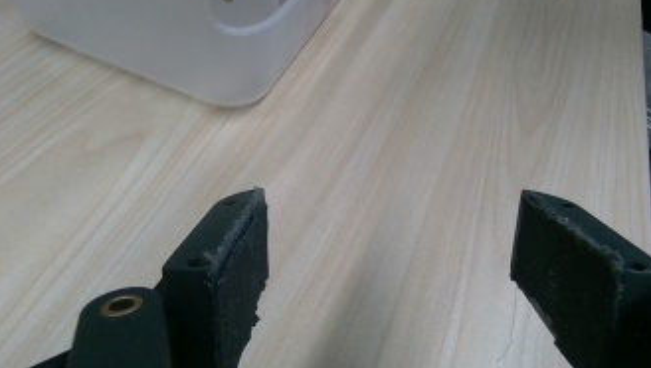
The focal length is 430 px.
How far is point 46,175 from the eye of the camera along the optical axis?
17.9cm

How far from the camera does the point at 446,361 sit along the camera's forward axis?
152 mm

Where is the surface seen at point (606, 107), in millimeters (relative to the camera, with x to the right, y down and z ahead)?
(168, -46, 246)

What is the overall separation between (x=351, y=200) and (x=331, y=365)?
0.228 feet

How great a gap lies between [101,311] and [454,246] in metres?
0.14

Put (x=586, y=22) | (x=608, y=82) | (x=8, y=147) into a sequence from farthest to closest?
(x=586, y=22), (x=608, y=82), (x=8, y=147)

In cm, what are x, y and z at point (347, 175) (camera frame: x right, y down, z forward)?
(1.0, -0.4, 19.7)

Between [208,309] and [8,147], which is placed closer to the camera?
[208,309]

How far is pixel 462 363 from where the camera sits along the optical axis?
0.15 metres

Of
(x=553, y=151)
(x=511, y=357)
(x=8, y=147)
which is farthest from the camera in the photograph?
(x=553, y=151)

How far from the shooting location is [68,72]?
0.21 meters

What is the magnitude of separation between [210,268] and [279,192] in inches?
4.60

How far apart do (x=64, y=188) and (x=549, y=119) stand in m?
0.24

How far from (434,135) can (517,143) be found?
0.150ft

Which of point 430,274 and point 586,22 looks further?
point 586,22

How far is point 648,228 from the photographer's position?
0.20m

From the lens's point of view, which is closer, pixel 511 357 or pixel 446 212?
pixel 511 357

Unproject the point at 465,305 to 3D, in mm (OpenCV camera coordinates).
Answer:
(56, 48, 165)

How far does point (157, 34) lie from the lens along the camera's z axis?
0.18m

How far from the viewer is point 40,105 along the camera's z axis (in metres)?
0.20

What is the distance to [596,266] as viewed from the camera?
0.06 meters

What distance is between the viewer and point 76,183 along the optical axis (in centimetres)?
17.8

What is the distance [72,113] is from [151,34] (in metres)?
0.05
